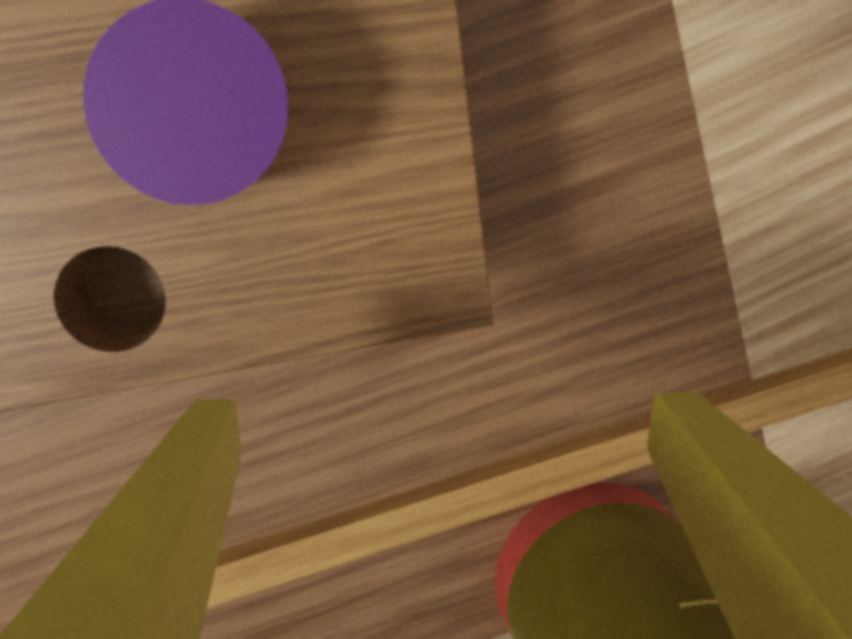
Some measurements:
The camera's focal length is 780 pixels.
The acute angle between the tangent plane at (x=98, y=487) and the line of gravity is 90°.
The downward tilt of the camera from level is 73°.
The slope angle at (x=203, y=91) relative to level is 0°.
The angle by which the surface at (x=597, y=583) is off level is 90°.
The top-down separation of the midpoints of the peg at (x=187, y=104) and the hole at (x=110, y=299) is 2 in.
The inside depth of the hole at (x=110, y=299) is 1 in.
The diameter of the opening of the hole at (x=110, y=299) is 1 in.
